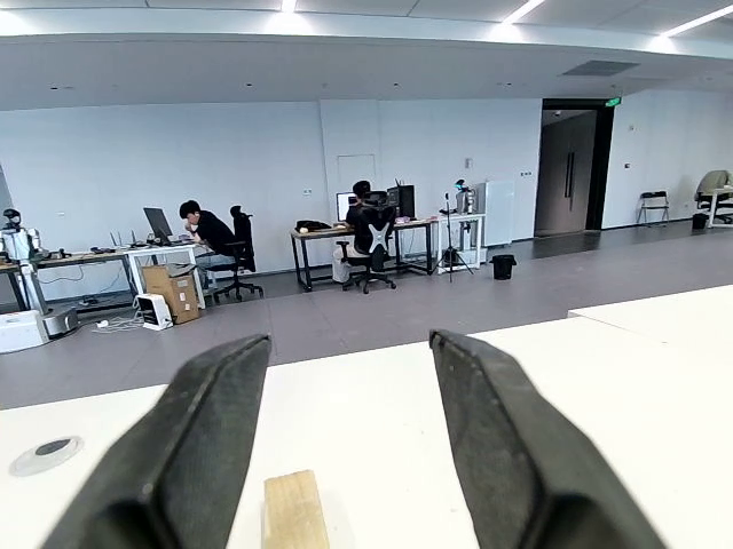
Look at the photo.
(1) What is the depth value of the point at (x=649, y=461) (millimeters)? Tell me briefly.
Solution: Somewhere near 279mm.
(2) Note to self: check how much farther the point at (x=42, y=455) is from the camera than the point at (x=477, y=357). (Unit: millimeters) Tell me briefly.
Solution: 269mm.
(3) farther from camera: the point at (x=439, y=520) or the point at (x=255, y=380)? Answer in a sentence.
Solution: The more distant is the point at (x=439, y=520).
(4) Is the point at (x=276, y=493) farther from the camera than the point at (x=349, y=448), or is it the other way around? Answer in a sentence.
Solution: The point at (x=349, y=448) is farther.
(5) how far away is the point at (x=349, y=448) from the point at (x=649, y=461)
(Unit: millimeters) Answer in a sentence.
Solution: My estimate is 247mm.
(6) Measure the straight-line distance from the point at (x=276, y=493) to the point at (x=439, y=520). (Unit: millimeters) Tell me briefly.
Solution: Around 114mm.
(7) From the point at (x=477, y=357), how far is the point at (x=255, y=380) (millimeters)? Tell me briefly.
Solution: Approximately 55mm.
